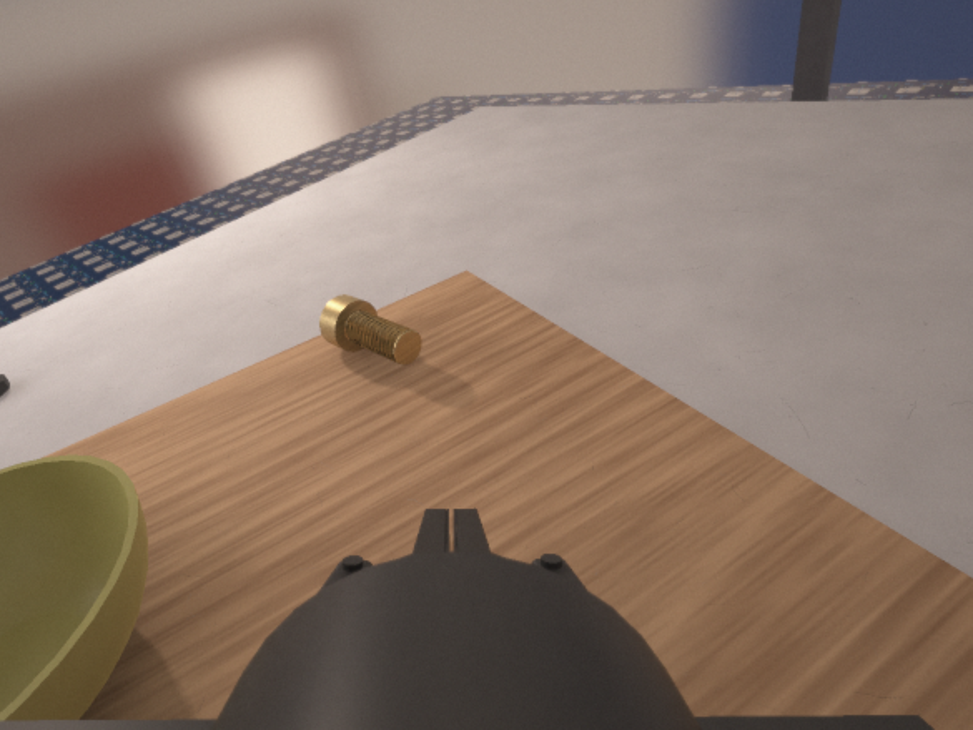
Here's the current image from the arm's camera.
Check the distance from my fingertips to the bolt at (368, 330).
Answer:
approximately 16.5 cm
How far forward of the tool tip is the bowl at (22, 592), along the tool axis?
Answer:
approximately 5.8 cm
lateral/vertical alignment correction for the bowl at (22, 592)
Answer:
16.8 cm left; 5.0 cm down
